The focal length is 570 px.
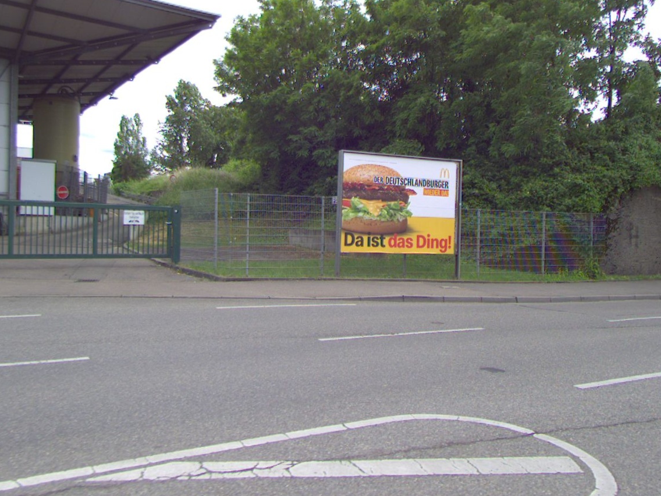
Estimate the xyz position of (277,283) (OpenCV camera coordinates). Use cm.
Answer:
(-128, 80, 1358)

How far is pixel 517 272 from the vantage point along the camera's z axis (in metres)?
18.1

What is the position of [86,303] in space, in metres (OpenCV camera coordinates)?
(-4.30, 0.94, 9.93)

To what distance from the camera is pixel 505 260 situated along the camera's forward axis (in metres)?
19.4

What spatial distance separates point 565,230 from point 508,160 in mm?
3488

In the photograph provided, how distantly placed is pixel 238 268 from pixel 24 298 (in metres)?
6.01

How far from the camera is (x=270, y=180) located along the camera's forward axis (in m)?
30.2

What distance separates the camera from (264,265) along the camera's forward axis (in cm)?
1661

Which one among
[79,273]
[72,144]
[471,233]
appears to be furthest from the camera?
[72,144]

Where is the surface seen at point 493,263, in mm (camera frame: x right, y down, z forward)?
(5414, 487, 19471)

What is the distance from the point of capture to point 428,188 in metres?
16.4

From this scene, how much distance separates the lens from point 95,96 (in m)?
39.0

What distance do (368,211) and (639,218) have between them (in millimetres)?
10448

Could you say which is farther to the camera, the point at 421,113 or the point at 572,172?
the point at 421,113

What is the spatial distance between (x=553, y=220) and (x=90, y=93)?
102 ft

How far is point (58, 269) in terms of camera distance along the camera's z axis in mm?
14470

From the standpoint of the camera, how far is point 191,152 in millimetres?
69130

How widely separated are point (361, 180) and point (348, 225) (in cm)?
122

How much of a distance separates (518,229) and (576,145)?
161 inches

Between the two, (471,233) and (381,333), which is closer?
(381,333)

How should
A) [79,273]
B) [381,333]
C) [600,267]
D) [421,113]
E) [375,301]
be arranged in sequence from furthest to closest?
1. [421,113]
2. [600,267]
3. [79,273]
4. [375,301]
5. [381,333]

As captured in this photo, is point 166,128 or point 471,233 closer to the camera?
point 471,233

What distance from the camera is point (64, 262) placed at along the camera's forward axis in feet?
51.7
